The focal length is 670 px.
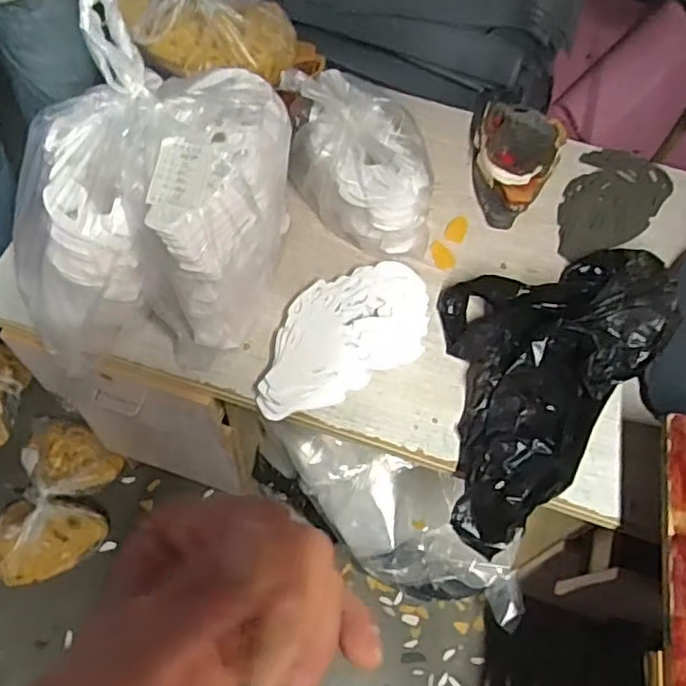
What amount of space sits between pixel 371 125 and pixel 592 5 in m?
1.554

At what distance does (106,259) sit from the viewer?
671 millimetres

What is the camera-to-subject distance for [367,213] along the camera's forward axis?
859mm

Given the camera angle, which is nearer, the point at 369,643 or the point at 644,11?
the point at 369,643

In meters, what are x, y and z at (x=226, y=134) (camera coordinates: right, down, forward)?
(-0.116, -0.208, 0.667)

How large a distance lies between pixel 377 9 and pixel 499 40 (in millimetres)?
287

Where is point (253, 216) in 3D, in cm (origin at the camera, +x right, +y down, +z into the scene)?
(-9.3, -13.1, 69.3)

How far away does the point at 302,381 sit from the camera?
778mm

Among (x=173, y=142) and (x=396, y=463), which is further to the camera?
(x=396, y=463)

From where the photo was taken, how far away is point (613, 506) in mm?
781

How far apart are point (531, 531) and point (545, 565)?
0.060m

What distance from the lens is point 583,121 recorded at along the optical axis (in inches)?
74.08

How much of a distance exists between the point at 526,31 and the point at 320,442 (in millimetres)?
1010

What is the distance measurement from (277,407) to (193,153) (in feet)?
1.000

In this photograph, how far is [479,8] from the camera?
1.484 metres

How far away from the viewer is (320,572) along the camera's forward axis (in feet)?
0.813

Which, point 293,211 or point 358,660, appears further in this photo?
point 293,211

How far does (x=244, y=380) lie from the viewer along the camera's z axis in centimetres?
83.1

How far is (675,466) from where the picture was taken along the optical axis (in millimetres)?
672

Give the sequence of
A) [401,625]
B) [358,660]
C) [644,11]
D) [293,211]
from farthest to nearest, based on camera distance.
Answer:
[644,11] → [401,625] → [293,211] → [358,660]

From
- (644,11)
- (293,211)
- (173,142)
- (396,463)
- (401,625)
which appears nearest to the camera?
(173,142)

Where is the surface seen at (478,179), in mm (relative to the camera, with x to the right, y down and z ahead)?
(203, -245, 1000)

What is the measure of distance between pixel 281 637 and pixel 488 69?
155.0 cm
